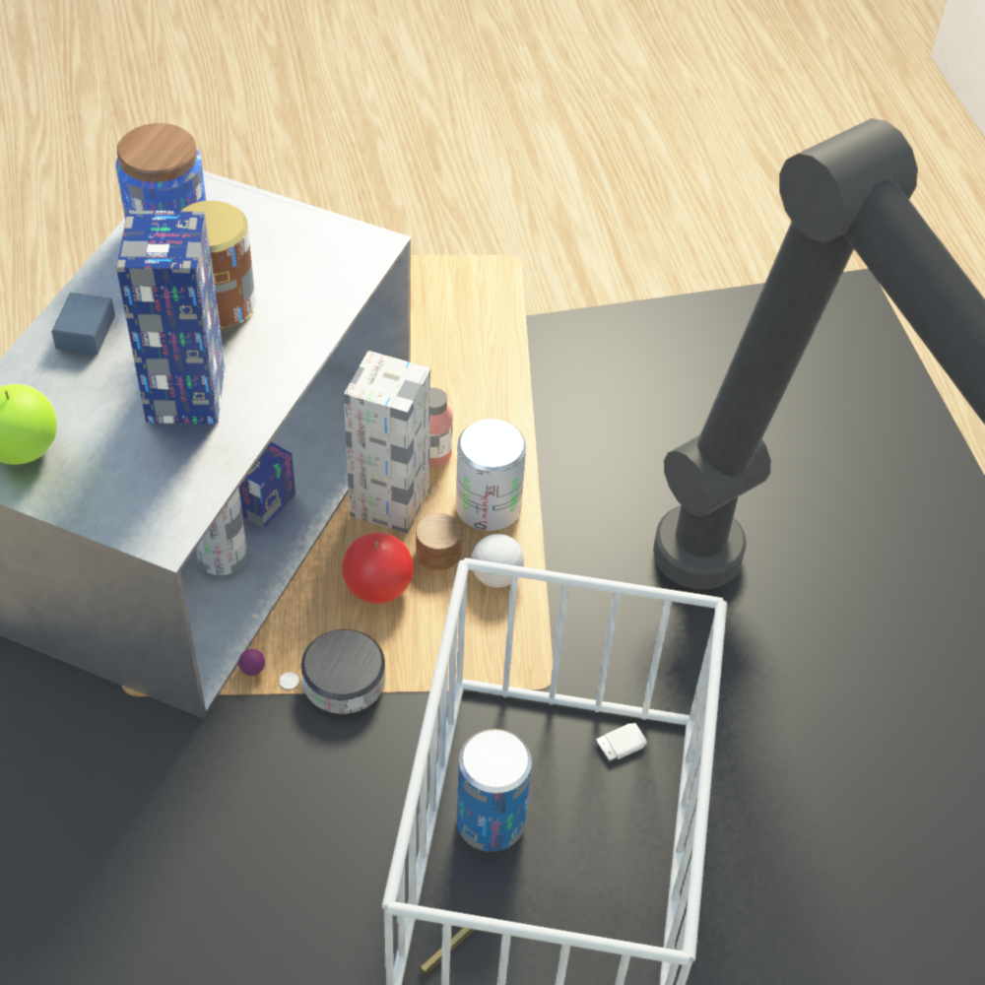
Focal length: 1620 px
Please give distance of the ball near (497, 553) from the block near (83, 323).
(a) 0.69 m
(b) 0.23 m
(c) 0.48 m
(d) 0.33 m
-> c
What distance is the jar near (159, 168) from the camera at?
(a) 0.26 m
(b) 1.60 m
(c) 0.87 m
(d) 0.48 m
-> b
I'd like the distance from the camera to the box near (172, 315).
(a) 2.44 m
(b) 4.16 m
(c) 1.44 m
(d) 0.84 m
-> c
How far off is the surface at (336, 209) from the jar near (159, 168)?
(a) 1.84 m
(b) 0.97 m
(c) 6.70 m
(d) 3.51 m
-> a
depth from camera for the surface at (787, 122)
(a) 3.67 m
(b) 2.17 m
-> a
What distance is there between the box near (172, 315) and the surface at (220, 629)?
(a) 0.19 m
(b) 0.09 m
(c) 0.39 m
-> c
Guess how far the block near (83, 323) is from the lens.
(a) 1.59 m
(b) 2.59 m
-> a
